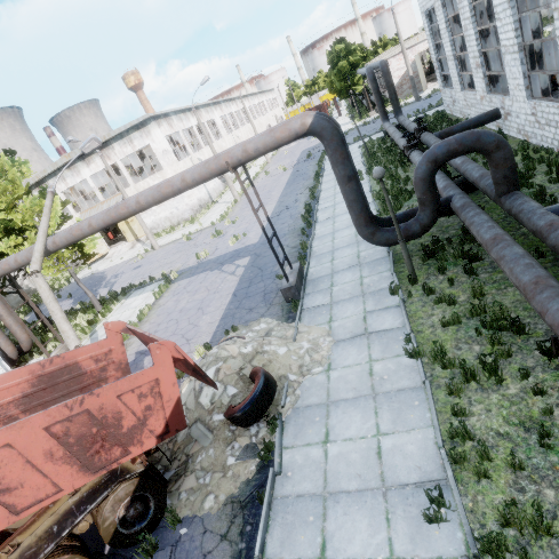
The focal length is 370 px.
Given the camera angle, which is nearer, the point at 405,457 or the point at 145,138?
the point at 405,457

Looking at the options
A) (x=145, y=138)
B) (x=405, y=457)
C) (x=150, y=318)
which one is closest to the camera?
(x=405, y=457)

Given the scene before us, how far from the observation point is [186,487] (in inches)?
300

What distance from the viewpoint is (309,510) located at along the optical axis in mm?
6293

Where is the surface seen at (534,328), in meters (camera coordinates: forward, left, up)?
(7.68, -5.02, -0.96)

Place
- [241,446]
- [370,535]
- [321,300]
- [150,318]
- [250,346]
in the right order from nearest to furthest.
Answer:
[370,535] → [241,446] → [250,346] → [321,300] → [150,318]

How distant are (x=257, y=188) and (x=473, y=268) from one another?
27825 mm

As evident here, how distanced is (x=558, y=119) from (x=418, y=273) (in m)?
8.11

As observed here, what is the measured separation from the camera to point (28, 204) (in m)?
17.8

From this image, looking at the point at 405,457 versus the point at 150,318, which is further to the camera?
the point at 150,318

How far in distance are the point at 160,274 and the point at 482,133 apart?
744 inches

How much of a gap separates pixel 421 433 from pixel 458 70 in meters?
23.3

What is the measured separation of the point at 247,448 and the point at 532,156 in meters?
15.1

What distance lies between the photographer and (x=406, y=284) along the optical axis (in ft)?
35.5

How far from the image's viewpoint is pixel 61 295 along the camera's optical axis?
30761mm

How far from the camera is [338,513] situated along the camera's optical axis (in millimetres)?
6064

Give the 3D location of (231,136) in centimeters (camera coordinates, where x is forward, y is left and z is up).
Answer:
(5080, 694, 2030)

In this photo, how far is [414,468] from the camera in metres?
6.18

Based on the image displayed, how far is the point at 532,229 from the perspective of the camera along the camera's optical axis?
872cm

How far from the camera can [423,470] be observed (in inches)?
239

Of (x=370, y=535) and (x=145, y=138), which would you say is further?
(x=145, y=138)

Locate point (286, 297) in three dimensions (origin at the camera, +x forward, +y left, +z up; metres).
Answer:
(12.65, -0.19, -0.61)

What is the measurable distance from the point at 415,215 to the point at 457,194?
1293mm
